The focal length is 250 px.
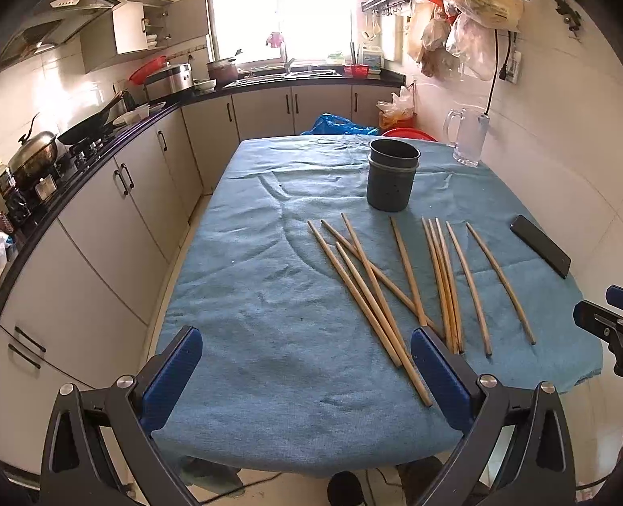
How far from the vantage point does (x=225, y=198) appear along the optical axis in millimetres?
431

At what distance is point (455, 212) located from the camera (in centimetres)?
39.5

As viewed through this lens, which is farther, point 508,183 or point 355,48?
point 355,48

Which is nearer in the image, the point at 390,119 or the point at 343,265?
the point at 343,265

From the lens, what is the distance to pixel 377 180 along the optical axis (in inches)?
14.33

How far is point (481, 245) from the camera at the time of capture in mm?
334

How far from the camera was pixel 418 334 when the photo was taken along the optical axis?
0.333 ft

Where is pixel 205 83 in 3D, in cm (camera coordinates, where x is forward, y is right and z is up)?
(127.5, -71.6, 116.2)

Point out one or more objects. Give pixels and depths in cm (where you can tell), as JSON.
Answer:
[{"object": "black phone", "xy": [541, 246]}, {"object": "blue cloth", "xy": [268, 278], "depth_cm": 30.3}, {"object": "clear glass mug", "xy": [467, 135]}, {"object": "dark cylindrical holder", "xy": [392, 174], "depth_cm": 34.0}]

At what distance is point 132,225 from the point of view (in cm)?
88.2

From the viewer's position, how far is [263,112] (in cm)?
134.5

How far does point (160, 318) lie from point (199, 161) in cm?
111.5

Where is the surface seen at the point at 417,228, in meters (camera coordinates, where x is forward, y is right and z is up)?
(0.365, 0.169, 0.038)

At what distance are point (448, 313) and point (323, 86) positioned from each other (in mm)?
1465

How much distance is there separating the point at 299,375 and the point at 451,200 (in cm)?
41.7

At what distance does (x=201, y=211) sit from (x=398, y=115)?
1.418 m

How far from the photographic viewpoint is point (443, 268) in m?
0.300

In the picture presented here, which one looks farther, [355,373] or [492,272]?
[492,272]
